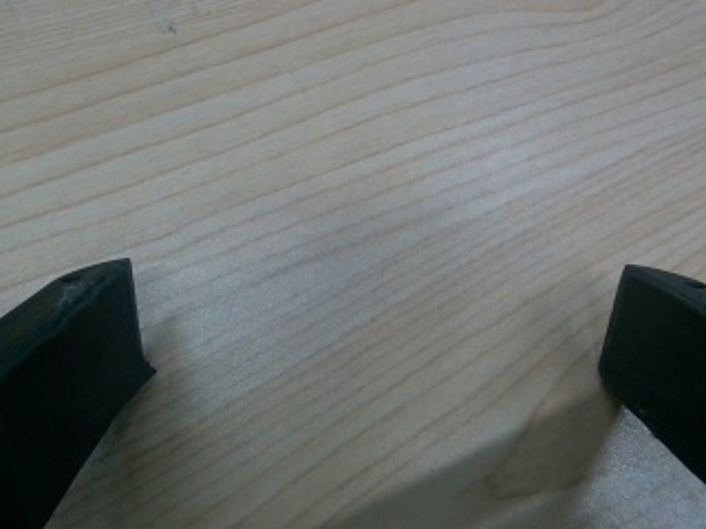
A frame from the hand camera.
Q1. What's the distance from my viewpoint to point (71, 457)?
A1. 0.064 metres.

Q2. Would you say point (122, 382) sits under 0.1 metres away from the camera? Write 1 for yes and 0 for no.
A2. 1

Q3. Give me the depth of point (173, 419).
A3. 0.091 metres.

